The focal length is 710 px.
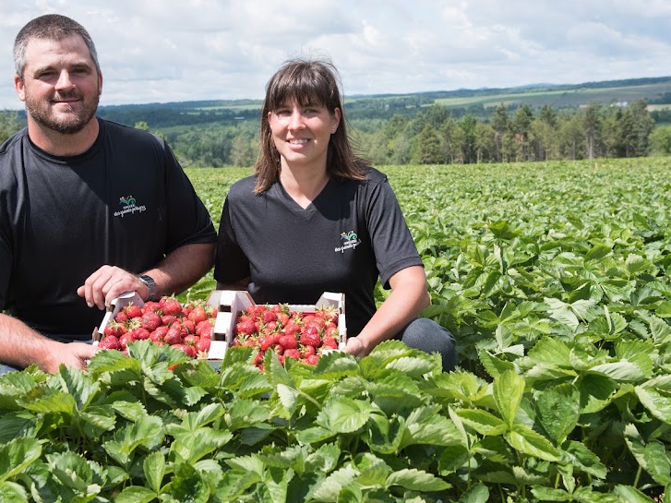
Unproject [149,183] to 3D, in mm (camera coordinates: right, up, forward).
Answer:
(-965, 354, 3640)

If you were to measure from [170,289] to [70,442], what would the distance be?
5.08ft

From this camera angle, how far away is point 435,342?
3181 millimetres

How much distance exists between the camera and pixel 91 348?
8.70 feet

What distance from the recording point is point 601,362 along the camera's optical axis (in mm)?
2056

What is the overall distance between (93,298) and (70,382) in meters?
1.15

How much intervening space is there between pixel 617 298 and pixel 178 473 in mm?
2663

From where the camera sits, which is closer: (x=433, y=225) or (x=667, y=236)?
(x=667, y=236)

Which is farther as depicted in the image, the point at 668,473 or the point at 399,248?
the point at 399,248

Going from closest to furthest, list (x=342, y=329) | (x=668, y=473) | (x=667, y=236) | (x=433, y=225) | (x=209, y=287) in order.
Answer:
(x=668, y=473) → (x=342, y=329) → (x=209, y=287) → (x=667, y=236) → (x=433, y=225)

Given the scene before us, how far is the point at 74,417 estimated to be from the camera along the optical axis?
1.90 meters

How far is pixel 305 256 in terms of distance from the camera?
3.49 meters

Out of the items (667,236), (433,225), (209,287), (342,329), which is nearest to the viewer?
(342,329)

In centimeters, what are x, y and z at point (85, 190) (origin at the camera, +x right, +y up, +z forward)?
(-123, 30, 344)

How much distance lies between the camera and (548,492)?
1.89 meters

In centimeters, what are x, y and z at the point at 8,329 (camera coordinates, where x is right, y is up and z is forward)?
(-139, -33, 297)

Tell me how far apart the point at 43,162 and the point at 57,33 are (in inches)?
24.4

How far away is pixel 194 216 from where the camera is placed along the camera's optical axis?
12.7 feet

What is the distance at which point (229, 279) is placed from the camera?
3799mm

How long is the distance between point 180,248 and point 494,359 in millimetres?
2124

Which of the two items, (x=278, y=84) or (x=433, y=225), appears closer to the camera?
(x=278, y=84)

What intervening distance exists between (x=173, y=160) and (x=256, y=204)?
0.62m

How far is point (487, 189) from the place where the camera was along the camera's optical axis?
15451 millimetres
